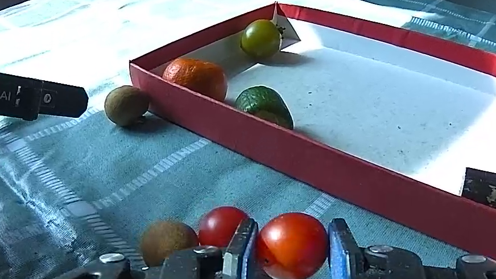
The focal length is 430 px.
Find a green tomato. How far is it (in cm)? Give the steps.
Location: (260, 40)
Endpoints: (249, 55), (275, 24)
Span in the image = sqrt((275 - 249)^2 + (55 - 24)^2) = 40 px
True span: about 3.5 cm
Depth = focal length * true span / span in the image = 430 * 3.5 / 40 = 37.6 cm
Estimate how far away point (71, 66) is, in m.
0.350
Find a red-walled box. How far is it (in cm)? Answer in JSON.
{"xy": [392, 109], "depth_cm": 30.3}
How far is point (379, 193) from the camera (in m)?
0.203
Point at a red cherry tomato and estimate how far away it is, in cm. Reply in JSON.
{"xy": [291, 247], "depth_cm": 12.0}
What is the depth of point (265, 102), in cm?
24.9
